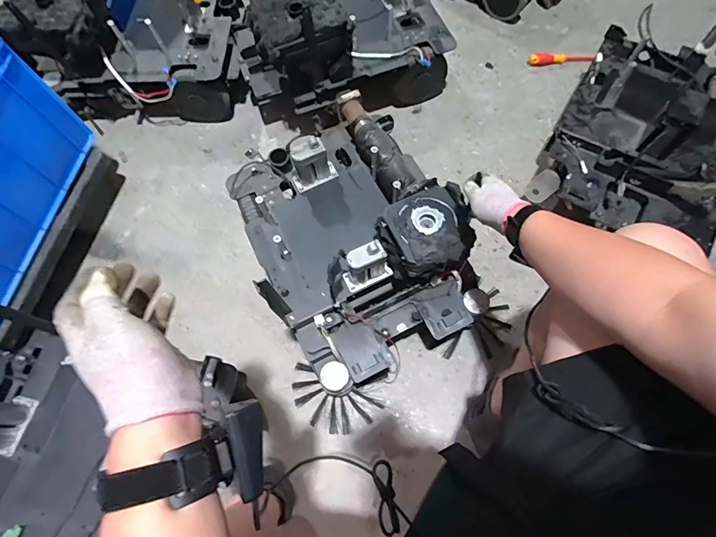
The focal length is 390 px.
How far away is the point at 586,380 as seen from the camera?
458 mm

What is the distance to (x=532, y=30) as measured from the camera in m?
1.20

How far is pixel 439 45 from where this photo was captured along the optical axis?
1.06 m

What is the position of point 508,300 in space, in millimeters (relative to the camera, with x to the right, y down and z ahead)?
(374, 79, 971)

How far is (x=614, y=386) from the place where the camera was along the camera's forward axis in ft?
1.43

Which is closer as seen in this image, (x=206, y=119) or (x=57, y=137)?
(x=57, y=137)

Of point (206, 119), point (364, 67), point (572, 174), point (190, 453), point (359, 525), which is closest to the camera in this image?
point (190, 453)

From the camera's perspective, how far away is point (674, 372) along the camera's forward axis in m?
0.34

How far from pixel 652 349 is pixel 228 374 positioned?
0.68 metres

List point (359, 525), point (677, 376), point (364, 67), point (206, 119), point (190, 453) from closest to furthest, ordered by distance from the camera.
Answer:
1. point (190, 453)
2. point (677, 376)
3. point (359, 525)
4. point (364, 67)
5. point (206, 119)

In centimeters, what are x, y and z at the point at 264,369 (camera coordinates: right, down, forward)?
(-22.3, 24.1, 94.4)

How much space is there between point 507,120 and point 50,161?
3.911 feet

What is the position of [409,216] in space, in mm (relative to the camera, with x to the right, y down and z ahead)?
(98, -99, 754)

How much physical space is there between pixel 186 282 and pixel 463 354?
0.72 metres

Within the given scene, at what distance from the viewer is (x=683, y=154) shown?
2.794 feet

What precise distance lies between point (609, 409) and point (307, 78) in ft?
3.18

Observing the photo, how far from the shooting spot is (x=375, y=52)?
107.3 cm

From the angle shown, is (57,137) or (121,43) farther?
(121,43)

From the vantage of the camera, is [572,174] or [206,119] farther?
[206,119]

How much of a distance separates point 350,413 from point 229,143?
0.86 meters

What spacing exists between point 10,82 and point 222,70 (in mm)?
471

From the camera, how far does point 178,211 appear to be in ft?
3.67

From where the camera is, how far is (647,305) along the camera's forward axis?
37.2 centimetres
